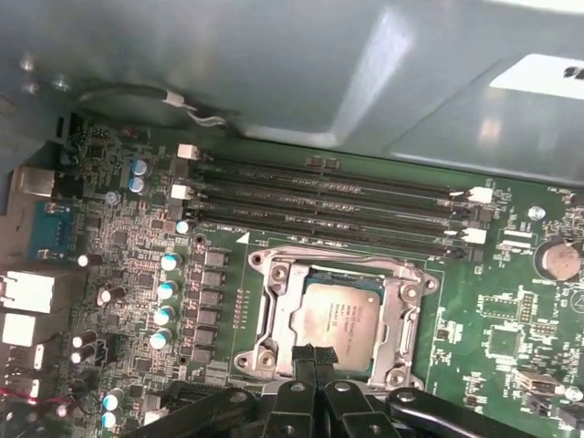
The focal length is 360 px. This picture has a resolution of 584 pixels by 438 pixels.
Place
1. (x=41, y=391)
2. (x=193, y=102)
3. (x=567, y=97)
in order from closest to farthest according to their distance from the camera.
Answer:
(x=567, y=97) → (x=193, y=102) → (x=41, y=391)

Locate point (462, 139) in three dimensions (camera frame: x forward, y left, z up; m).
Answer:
(0.149, -0.071, 0.035)

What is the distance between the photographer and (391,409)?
10.6 centimetres

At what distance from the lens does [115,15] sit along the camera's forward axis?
9.3 centimetres

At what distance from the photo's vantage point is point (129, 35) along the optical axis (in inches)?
4.07

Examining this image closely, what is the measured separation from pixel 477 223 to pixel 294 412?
0.140 metres

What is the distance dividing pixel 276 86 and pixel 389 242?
0.348 ft

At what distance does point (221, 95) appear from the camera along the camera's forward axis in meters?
0.148

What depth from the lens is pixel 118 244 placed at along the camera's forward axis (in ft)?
0.652

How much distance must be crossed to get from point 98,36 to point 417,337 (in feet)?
0.649

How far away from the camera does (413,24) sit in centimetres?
7.5

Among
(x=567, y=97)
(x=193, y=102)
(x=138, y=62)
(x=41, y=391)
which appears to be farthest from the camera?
(x=41, y=391)

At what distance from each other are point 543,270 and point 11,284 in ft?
0.892

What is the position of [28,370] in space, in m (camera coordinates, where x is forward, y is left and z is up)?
(0.184, 0.136, -0.076)

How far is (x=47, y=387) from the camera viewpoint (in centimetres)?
18.9

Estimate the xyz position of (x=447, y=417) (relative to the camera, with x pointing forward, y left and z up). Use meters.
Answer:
(0.096, -0.042, -0.052)

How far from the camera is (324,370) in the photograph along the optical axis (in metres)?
0.132

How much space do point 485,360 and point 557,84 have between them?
16.3 cm

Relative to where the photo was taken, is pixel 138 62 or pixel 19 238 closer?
pixel 138 62

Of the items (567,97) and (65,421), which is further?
(65,421)

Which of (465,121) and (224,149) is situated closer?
(465,121)

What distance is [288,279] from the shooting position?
0.192m

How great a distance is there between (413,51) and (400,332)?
0.491ft
